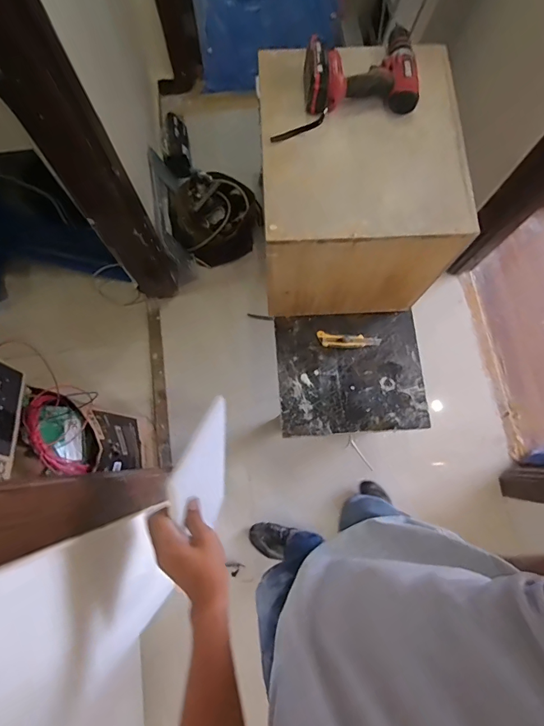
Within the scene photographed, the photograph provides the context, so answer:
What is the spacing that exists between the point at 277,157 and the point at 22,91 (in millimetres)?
472

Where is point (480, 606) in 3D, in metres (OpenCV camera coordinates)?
(0.139, 0.162, 0.262)

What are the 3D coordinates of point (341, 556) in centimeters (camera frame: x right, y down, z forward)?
(10.1, 28.0, 56.8)

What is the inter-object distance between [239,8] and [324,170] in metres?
1.910

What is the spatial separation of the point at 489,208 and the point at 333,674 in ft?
4.691

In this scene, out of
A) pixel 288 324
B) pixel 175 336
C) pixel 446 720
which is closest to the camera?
pixel 446 720

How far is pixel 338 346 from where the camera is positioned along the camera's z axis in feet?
3.578

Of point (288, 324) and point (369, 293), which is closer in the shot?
point (369, 293)

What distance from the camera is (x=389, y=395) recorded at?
106.5 cm

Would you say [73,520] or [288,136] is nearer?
[73,520]

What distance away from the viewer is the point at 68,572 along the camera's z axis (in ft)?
1.771

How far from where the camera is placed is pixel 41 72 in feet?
2.246

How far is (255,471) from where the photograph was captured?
4.841 feet

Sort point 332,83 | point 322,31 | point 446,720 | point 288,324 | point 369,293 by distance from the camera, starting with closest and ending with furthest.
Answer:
point 446,720 < point 332,83 < point 369,293 < point 288,324 < point 322,31

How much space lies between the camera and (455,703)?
0.735 ft

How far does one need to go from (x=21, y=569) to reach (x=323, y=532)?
1.112 meters

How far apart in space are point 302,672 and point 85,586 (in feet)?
1.165

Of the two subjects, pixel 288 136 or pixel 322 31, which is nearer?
pixel 288 136

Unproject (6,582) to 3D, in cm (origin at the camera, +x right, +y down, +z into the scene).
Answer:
(-31.9, 26.4, 47.1)

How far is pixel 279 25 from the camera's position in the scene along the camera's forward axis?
73.68 inches

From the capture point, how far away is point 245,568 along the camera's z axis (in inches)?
53.27

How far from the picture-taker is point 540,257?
1730mm

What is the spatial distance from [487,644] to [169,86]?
2231 millimetres
